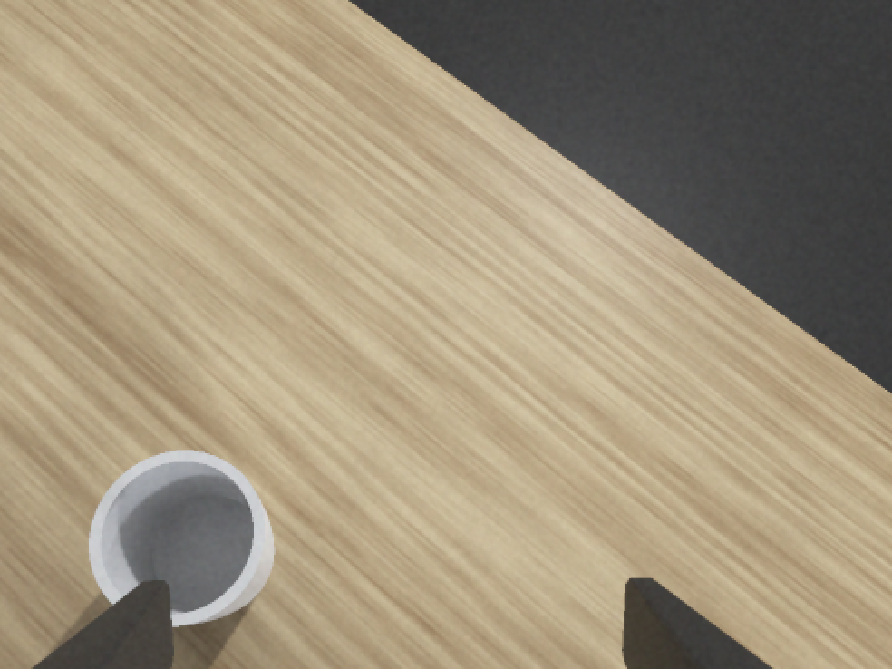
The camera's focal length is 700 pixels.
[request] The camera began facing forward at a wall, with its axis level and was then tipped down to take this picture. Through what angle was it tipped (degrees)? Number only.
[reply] 66
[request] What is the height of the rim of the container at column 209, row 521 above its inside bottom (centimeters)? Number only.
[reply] 4.0
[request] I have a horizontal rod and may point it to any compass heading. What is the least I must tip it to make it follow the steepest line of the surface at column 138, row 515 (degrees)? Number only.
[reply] 89
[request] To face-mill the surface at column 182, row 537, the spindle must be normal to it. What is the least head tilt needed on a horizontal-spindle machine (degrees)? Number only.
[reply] 90
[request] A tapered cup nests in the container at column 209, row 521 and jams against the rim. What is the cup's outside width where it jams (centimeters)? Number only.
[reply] 3.0
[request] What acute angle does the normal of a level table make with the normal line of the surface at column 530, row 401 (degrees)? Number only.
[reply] 0
